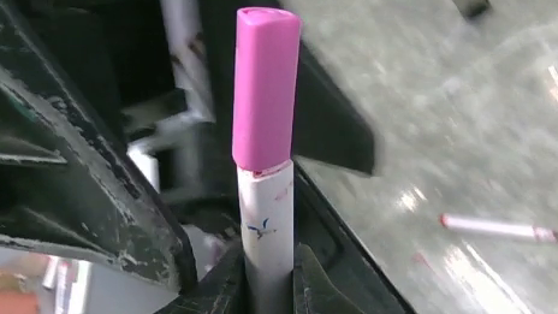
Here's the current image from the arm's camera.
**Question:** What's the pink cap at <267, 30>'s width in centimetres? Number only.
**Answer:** 1.2

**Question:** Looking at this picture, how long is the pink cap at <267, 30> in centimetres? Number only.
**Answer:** 3.3

